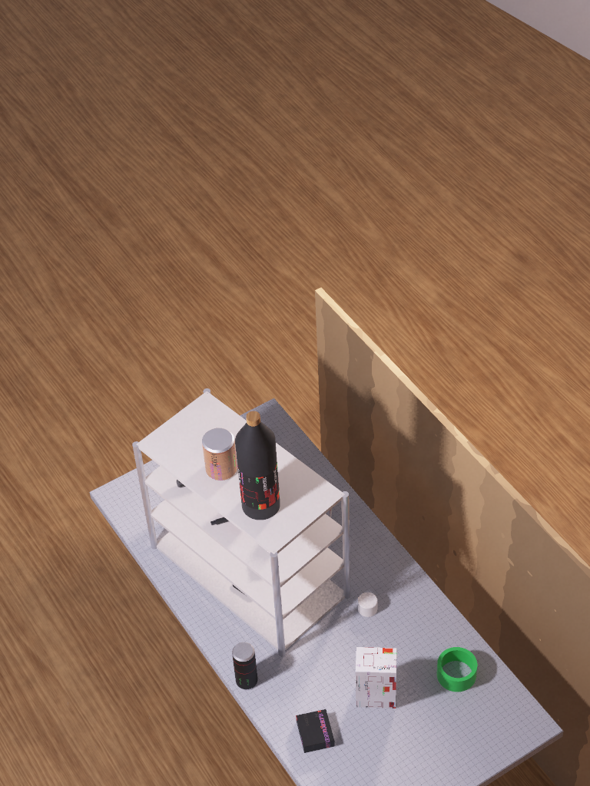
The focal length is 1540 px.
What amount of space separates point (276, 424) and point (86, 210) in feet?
6.246

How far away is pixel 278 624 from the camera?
3.622 metres

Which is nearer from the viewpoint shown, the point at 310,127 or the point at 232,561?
the point at 232,561

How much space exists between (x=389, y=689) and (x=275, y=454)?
0.643m

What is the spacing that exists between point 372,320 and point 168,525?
1743mm

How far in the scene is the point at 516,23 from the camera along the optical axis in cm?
647.6

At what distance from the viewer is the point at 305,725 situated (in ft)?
11.708

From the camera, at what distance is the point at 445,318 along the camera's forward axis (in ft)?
17.560

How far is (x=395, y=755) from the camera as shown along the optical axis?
3541mm

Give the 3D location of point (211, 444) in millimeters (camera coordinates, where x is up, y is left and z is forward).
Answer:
(-118, 189, 3497)

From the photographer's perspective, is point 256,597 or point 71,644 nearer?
point 256,597

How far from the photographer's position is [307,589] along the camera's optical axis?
3.680 m

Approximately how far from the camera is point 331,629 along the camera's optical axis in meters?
3.773

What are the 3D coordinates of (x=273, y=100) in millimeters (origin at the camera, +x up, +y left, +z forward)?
(1179, 85, 6194)

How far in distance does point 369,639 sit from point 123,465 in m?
1.471

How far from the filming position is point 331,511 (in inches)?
157.27
